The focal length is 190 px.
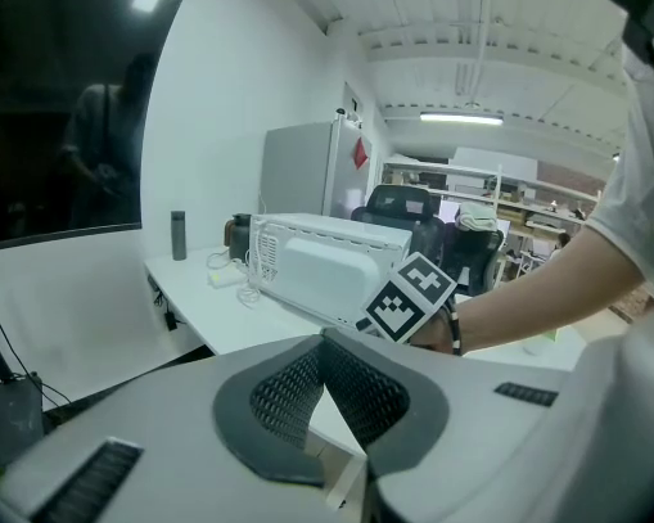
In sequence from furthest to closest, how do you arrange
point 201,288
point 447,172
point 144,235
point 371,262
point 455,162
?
point 455,162
point 447,172
point 144,235
point 201,288
point 371,262

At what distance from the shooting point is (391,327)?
210 mm

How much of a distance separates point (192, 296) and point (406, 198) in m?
1.033

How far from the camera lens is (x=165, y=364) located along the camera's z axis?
2.826ft

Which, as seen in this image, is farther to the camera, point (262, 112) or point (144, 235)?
point (262, 112)

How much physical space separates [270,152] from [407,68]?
7.543 ft

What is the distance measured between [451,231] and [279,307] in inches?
63.11

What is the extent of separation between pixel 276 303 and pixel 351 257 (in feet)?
0.978

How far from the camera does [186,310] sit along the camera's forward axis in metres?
0.470

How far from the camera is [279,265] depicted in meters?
0.524

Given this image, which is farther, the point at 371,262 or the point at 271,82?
the point at 271,82

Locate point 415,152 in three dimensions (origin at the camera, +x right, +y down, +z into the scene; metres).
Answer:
(2.167, -2.577, 3.983)

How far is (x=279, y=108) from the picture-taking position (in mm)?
1048

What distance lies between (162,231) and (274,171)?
0.703m

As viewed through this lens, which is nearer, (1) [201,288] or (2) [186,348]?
(1) [201,288]

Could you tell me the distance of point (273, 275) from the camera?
1.826 feet

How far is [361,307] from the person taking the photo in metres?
0.233

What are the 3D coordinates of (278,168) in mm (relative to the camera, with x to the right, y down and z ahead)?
(-291, -548, 1046)

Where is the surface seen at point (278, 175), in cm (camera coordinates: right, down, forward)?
(-29.1, -51.0, 105.7)

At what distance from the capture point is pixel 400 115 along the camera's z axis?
9.059ft

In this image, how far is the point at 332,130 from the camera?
82.6cm

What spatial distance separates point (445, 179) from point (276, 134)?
4648 millimetres

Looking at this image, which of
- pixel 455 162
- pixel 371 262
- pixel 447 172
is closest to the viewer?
pixel 371 262
